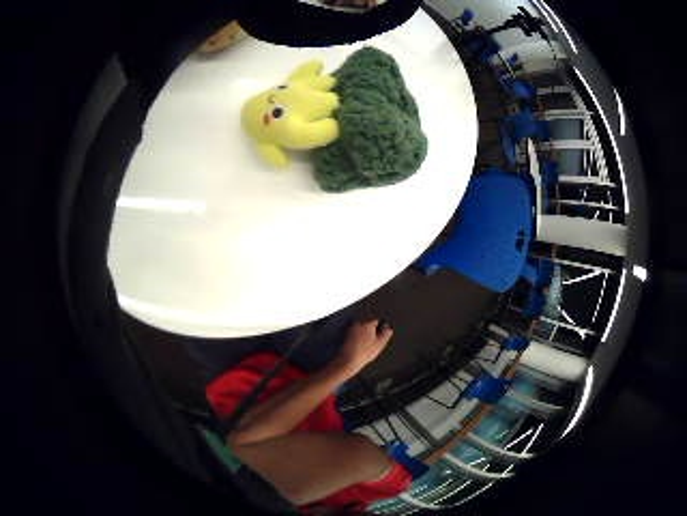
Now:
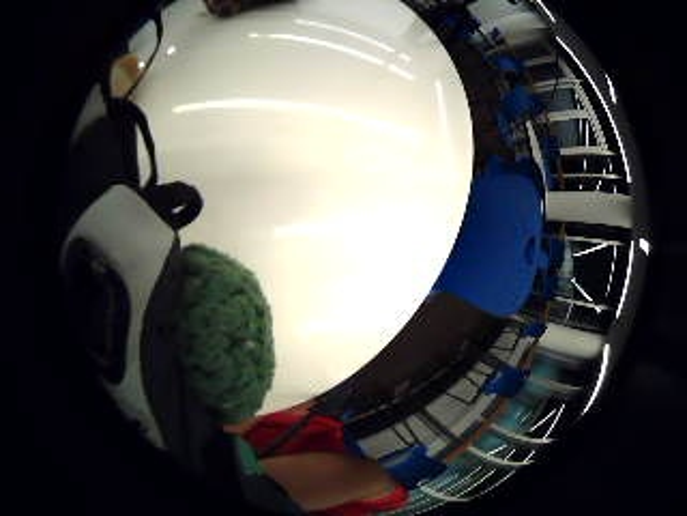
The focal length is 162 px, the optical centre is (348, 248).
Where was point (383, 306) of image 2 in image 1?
[415, 219]
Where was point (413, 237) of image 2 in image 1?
[434, 180]
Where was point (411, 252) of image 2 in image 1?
[433, 189]
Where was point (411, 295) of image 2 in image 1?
[431, 222]
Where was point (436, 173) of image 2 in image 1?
[449, 148]
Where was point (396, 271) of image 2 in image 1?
[424, 197]
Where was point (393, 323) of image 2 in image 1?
[419, 240]
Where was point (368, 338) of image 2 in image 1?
[403, 243]
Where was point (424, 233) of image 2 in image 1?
[441, 181]
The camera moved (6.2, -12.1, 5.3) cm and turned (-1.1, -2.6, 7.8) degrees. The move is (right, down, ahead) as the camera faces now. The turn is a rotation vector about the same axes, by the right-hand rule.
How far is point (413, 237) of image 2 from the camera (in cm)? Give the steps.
Same point in image 1: (434, 180)
Lens distortion: too large to triangulate
Estimated depth ≈ 16.8 cm
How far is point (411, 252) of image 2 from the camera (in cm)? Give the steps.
Same point in image 1: (433, 189)
Lens distortion: too large to triangulate
Estimated depth ≈ 16.9 cm
